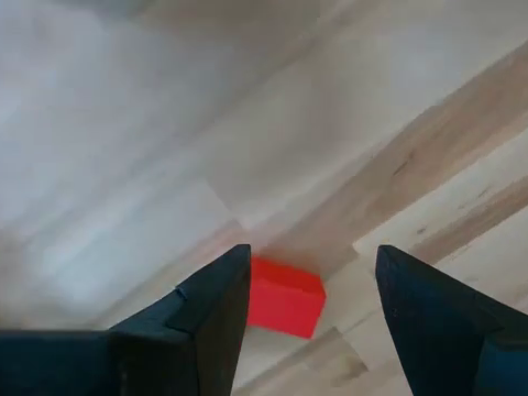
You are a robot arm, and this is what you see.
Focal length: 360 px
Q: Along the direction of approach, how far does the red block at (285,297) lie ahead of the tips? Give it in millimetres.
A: 76 millimetres
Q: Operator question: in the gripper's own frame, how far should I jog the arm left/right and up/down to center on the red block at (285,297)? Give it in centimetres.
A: 1.1 centimetres left, then 6.6 centimetres down
